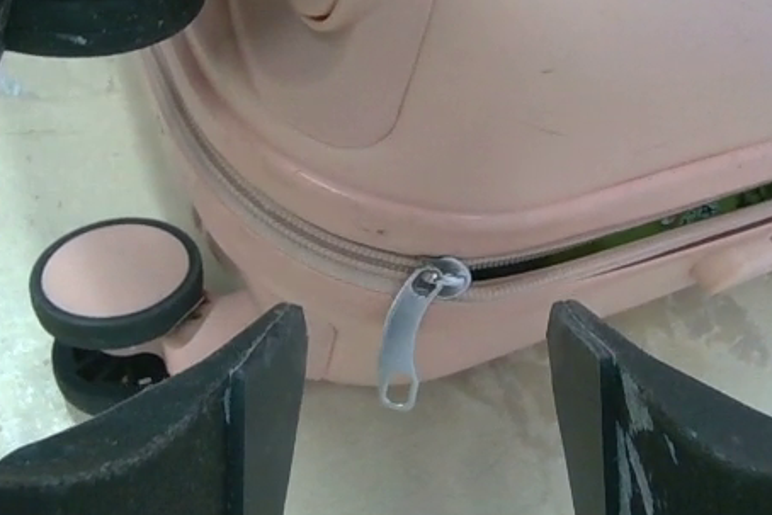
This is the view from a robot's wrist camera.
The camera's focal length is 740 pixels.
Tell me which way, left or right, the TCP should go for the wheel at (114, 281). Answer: Left
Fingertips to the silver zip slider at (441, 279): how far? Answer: 1.7 in
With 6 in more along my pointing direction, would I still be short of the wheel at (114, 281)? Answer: No
